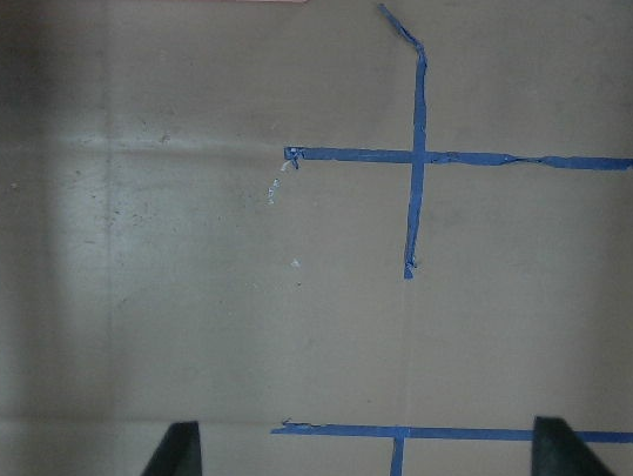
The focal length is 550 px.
<question>Find the depth of the point at (305, 447).
A) 685 mm B) 1370 mm C) 484 mm D) 969 mm</question>
<answer>C) 484 mm</answer>
<question>farther from camera: the point at (9, 340) or the point at (197, 464)?
A) the point at (9, 340) B) the point at (197, 464)</question>
<answer>A) the point at (9, 340)</answer>
<question>How much distance separates the camera from the point at (227, 410)?
A) 479 mm B) 699 mm C) 1019 mm</question>
<answer>A) 479 mm</answer>
<question>Report the depth value at the point at (606, 252).
A) 458 mm B) 293 mm</question>
<answer>A) 458 mm</answer>
